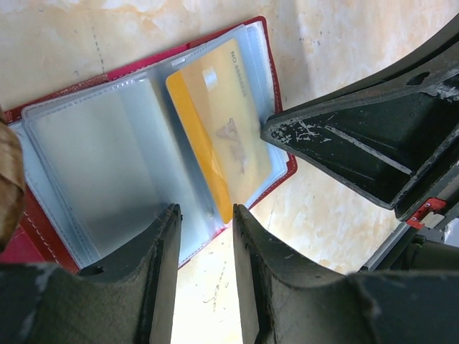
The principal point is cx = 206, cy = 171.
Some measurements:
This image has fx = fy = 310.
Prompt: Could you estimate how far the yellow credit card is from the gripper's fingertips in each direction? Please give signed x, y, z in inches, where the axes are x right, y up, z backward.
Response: (0.0, 2.5, -0.2)

